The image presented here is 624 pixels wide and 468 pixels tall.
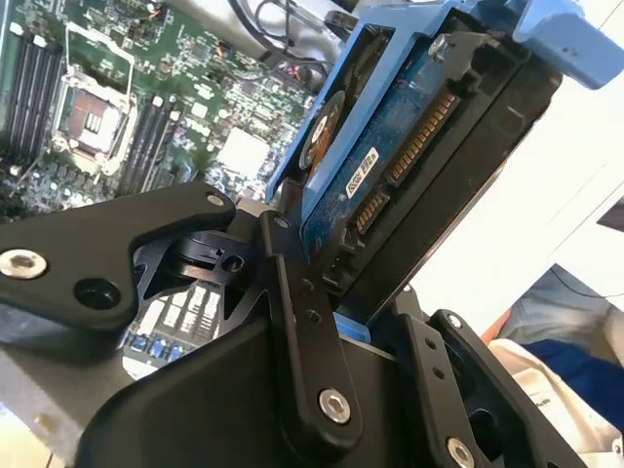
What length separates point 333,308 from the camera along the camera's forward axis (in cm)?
11.3

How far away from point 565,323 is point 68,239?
121.0cm

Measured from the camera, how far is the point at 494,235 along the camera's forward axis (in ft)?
1.727

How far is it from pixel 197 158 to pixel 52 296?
40.0cm

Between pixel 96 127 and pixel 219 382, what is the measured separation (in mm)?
440

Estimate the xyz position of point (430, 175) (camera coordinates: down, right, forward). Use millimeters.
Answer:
(-14, 29, 94)

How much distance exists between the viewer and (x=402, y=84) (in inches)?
4.30

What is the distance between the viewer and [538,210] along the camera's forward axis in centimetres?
50.9

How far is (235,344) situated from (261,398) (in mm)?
12

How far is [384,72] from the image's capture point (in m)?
0.115

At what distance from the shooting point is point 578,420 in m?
0.815

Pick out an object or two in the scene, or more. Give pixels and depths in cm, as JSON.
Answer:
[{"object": "blue-bracketed disk", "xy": [390, 166], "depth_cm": 10.0}, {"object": "motherboard", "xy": [128, 107], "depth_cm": 41.1}]

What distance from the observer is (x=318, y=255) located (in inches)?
4.49

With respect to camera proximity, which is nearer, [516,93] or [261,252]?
[516,93]

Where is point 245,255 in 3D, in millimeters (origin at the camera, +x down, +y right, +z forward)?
(7, -19, 110)

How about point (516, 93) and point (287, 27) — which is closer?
point (516, 93)

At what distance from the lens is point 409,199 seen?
0.322 feet

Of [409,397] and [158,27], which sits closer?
[409,397]
